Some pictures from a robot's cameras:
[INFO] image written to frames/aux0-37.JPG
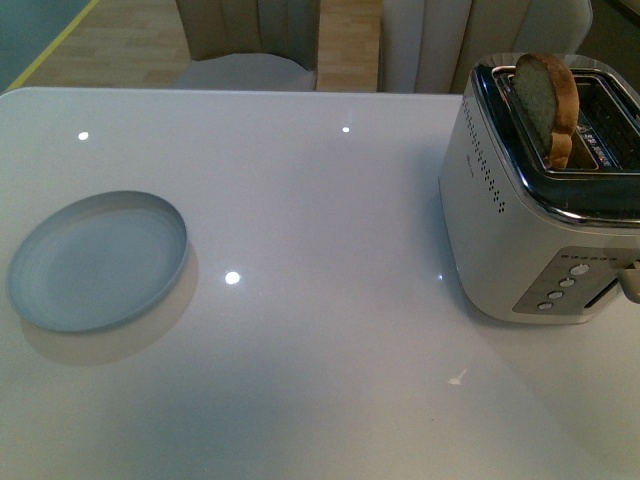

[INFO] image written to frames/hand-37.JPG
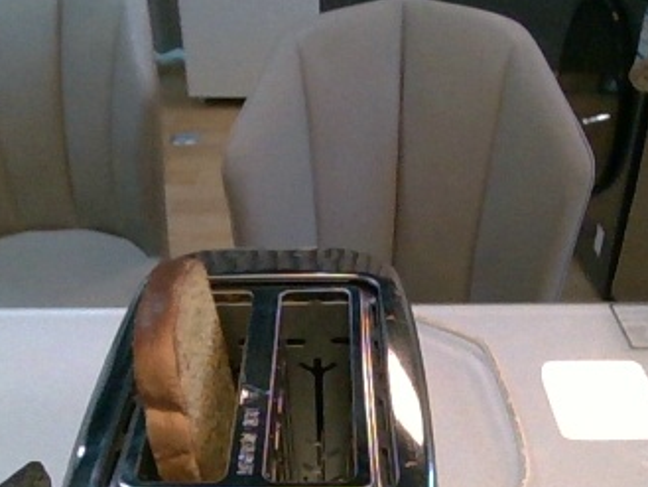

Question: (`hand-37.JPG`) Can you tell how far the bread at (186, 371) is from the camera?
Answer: 32.7 cm

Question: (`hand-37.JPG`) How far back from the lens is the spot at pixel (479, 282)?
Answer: 116.7 cm

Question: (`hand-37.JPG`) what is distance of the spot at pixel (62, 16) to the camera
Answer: 139.1 cm

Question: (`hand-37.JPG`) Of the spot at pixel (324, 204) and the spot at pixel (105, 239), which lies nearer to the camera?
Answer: the spot at pixel (324, 204)

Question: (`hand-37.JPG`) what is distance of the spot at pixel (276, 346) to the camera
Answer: 38.7 cm

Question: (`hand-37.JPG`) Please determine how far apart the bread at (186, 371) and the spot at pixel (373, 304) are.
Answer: 12.6 cm

